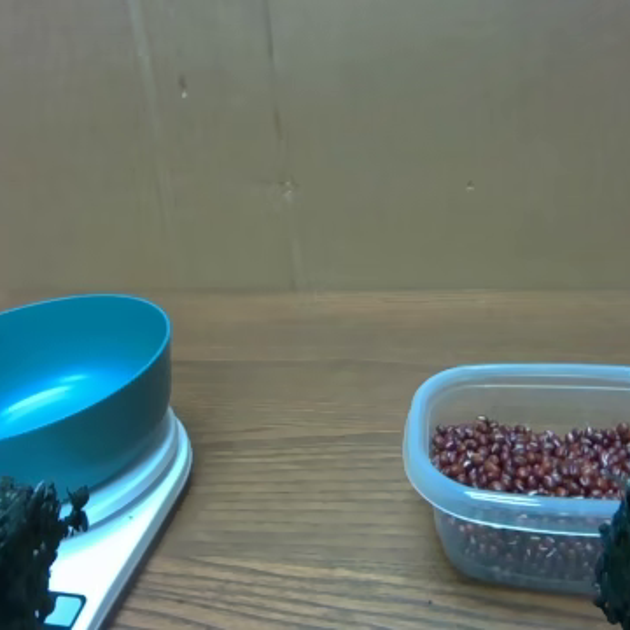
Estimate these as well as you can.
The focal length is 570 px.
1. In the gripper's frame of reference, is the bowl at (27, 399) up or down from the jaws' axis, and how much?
14.9 cm down
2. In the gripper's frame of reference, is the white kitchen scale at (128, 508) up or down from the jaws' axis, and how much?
16.6 cm down
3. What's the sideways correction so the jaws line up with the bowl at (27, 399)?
22.0 cm to the left
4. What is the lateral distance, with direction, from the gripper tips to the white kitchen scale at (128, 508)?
12.2 cm to the left
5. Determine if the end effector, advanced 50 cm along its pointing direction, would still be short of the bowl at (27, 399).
no
